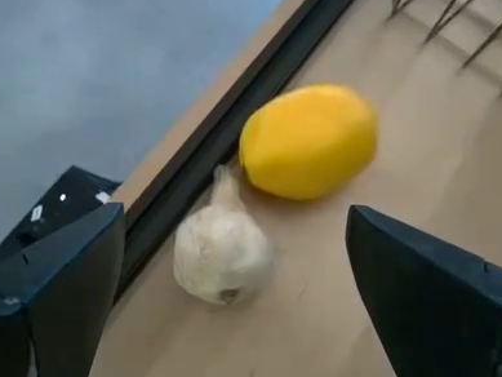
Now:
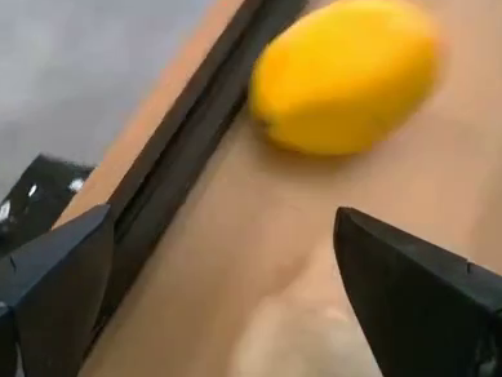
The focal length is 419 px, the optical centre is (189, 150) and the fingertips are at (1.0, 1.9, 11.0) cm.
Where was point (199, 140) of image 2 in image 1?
[197, 174]
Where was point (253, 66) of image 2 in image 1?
[243, 126]
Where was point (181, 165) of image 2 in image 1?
[181, 192]
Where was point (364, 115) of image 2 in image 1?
[316, 173]
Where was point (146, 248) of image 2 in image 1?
[148, 253]
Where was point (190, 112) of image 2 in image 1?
[193, 154]
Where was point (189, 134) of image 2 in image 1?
[190, 169]
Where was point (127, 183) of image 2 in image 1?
[142, 198]
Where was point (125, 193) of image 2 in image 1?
[139, 207]
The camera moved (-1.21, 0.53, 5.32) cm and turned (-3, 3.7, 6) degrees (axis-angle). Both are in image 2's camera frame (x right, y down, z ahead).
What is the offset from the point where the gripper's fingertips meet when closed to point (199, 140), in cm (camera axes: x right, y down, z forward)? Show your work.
In image 1: (197, 174)
Lens distortion: small
With the camera's turn undone = (197, 174) rotated by (3, -3.7, -6) degrees = (171, 153)
Parallax in x = 171 − 199 = -28 px
Pixels from centre = 171 − 189 = -18 px
Depth = (focal length × move right − pixels from centre × move ahead) ÷ parallax = (419 × (-1.21) − (-18) × 5.32) ÷ (-28) = (-506.99 − (-95.76)) ÷ (-28) = -411.23 ÷ (-28) = 14.7 cm
Right of the camera = (x − centre x) × depth ÷ focal length = (199 − 189) × 14.7 ÷ 419 = 0.4 cm
Down from the camera = (y − centre y) × depth ÷ focal length = (140 − 150) × 14.7 ÷ 419 = -0.4 cm
From the fingertips = (right, down, depth) − fingertips = (0.4, -0.4, 14.7) − (1.0, 1.9, 11.0) = (-0.6, -2.3, 3.7) cm
Between the fingers? no
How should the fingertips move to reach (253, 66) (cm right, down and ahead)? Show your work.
In image 1: (243, 126)
Lens distortion: small
With the camera's turn undone = (243, 126) rotated by (3, -3.7, -6) degrees = (212, 100)
Parallax in x = 212 − 253 = -41 px
Pixels from centre = 212 − 189 = 23 px
Depth = (focal length × move right − pixels from centre × move ahead) ÷ parallax = (419 × (-1.21) − 23 × 5.32) ÷ (-41) = (-506.99 − 122.36) ÷ (-41) = -629.35 ÷ (-41) = 15.4 cm
Right of the camera = (x − centre x) × depth ÷ focal length = (253 − 189) × 15.4 ÷ 419 = 2.4 cm
Down from the camera = (y − centre y) × depth ÷ focal length = (66 − 150) × 15.4 ÷ 419 = -3.1 cm
From the fingertips = (right, down, depth) − fingertips = (2.4, -3.1, 15.4) − (1.0, 1.9, 11.0) = (1.4, -5.0, 4.4) cm
Between the fingers? no
